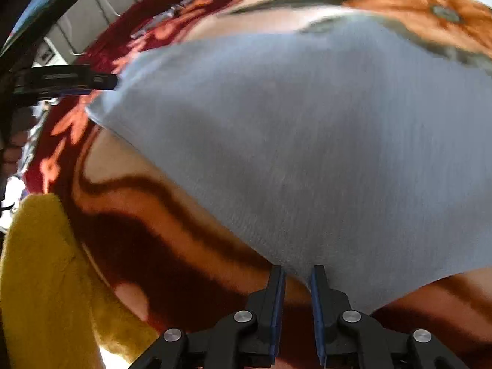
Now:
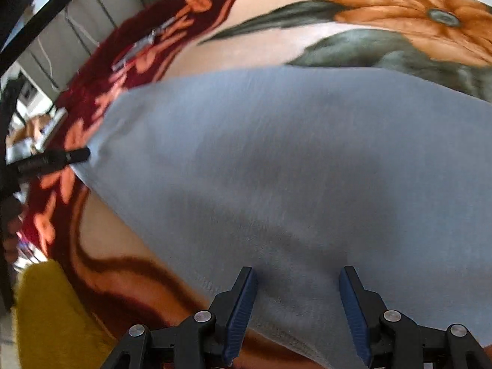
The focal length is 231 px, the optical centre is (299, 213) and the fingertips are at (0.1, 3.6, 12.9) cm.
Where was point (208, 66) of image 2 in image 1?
[223, 34]
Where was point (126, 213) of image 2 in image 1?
[137, 141]
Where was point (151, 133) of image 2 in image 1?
[168, 79]
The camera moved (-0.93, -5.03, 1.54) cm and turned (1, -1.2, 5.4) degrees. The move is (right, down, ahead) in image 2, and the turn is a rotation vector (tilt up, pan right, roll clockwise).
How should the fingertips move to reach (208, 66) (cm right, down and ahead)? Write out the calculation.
Match in image 1: (223, 34)
Lens distortion: too large to triangulate
Depth by eye ≈ 22.1 cm
Right of the camera ≈ -11.0 cm
Down from the camera ≈ -17.7 cm
Offset = (right, down, depth) - fingertips = (-11.0, -17.7, 22.1) - (0.1, 3.6, 12.9) = (-11.1, -21.3, 9.2) cm
Would closing now pinch that exact spot? no
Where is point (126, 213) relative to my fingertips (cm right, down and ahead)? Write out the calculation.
Match in image 1: (137, 141)
Lens distortion: too large to triangulate
Depth by eye ≈ 15.2 cm
Right of the camera ≈ -14.4 cm
Down from the camera ≈ 0.1 cm
Offset = (right, down, depth) - fingertips = (-14.4, 0.1, 15.2) - (0.1, 3.6, 12.9) = (-14.5, -3.5, 2.3) cm
Would closing now pinch that exact spot? no
